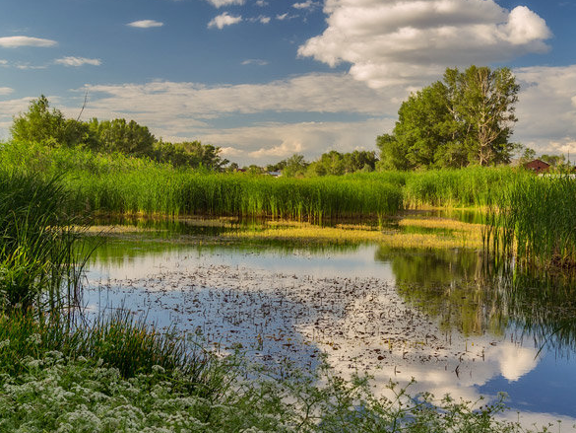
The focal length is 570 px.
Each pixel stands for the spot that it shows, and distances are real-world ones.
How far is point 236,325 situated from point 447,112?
6060 centimetres

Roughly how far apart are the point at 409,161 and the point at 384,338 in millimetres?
60130

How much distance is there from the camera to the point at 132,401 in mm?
4467

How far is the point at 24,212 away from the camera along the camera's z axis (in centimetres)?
973

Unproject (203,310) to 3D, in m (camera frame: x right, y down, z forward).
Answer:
(-1.33, 1.48, 9.19)

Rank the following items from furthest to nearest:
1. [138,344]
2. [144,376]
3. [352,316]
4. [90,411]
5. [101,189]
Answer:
[101,189] → [352,316] → [138,344] → [144,376] → [90,411]

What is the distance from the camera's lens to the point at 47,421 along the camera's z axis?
3.93 m

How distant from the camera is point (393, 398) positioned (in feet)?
18.5

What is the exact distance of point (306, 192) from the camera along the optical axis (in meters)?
24.6

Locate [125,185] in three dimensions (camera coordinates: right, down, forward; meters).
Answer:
(-6.57, -1.25, 23.51)

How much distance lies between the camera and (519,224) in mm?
13708

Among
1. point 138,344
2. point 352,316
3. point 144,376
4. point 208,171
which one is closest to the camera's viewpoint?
point 144,376

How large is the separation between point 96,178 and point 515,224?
17088mm

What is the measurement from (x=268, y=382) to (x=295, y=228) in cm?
1569

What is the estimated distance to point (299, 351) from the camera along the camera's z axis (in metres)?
7.19

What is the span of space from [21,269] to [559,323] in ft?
26.5

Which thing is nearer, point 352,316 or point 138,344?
point 138,344

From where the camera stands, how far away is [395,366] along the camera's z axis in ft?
22.2

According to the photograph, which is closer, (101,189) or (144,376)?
(144,376)

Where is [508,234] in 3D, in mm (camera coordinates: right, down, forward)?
(5658, 454, 14405)

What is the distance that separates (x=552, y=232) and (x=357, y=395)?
950 cm

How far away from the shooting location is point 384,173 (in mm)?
39778

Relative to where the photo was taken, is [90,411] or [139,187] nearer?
[90,411]
